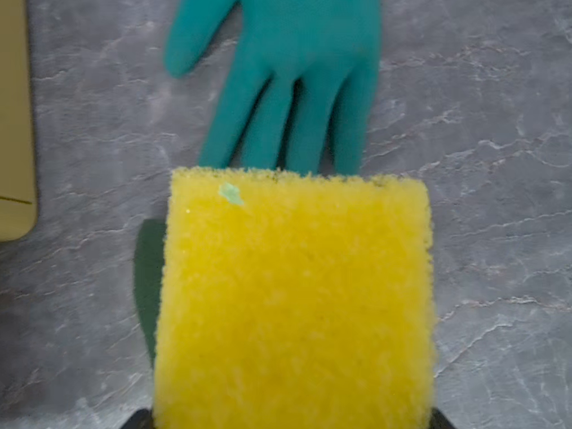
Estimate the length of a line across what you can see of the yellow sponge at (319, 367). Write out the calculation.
Real span ≈ 5.8 cm
Opposite edges: (155, 367), (431, 367)
Span in pixels = 431 − 155 = 276 px
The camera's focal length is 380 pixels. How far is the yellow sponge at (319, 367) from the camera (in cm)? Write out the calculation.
Distance from the camera = focal length × real span / span in pixels = 380 × 5.8 / 276 = 8.0 cm
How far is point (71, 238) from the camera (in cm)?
22.4
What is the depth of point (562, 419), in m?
0.201
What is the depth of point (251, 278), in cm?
8.3
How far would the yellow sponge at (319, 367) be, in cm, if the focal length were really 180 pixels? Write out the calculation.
Distance from the camera = focal length × real span / span in pixels = 180 × 5.8 / 276 = 3.8 cm
